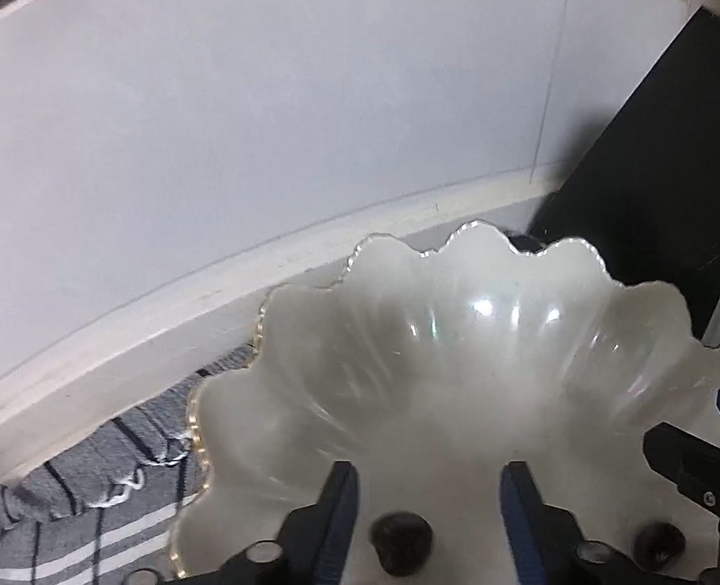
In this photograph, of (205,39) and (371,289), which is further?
(371,289)

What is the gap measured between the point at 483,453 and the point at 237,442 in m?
0.13

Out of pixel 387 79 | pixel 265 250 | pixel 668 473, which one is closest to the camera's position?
pixel 668 473

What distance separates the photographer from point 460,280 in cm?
24.4

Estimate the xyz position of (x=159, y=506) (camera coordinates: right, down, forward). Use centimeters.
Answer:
(-11.9, 11.3, 20.2)

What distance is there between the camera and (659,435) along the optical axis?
0.11 m

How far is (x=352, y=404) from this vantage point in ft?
0.73

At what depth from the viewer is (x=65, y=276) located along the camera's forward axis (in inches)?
7.88

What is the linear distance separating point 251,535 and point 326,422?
2.94 inches

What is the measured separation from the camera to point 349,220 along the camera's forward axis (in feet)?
0.92

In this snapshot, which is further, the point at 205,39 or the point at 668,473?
the point at 205,39

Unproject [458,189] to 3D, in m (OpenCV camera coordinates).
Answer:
(0.071, -0.078, 0.308)

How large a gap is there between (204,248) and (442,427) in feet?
0.56

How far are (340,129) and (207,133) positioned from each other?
0.08 metres

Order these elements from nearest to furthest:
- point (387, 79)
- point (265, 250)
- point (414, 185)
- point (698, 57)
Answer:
point (698, 57) < point (387, 79) < point (265, 250) < point (414, 185)

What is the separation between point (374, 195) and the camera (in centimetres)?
27.9

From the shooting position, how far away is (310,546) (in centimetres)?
7.9

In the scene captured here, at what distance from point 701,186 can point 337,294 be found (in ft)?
0.69

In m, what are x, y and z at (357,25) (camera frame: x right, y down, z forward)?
(-0.007, -0.143, 0.196)

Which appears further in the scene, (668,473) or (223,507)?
(223,507)

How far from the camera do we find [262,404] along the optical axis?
192 millimetres

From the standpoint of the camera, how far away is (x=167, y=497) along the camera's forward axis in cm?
20.6

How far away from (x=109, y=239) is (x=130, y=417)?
0.11 meters
